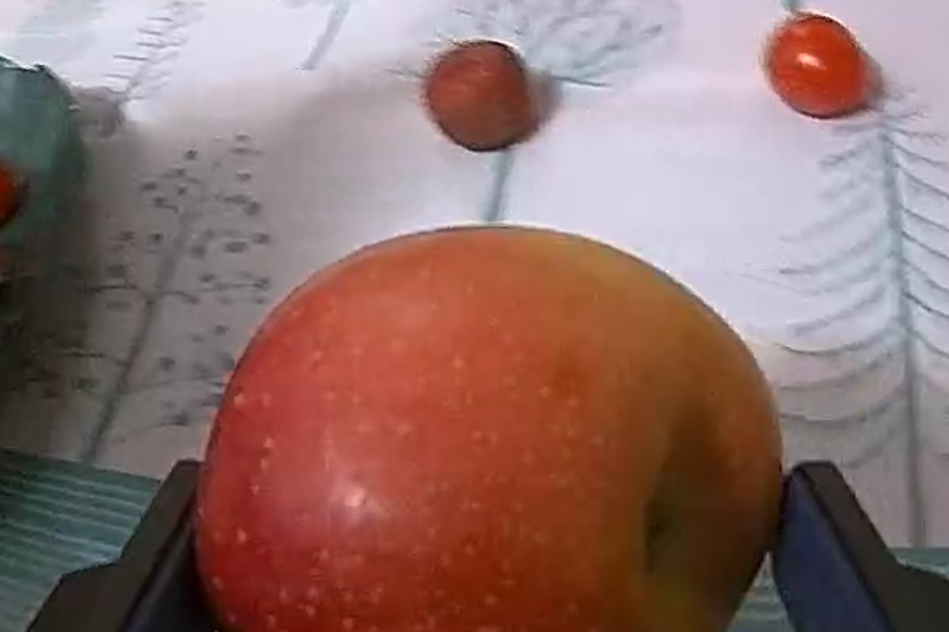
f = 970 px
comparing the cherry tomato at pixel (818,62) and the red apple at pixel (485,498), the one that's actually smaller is the cherry tomato.
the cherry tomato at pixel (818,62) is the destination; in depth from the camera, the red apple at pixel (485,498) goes farther
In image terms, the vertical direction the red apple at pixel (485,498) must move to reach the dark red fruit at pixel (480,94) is up.
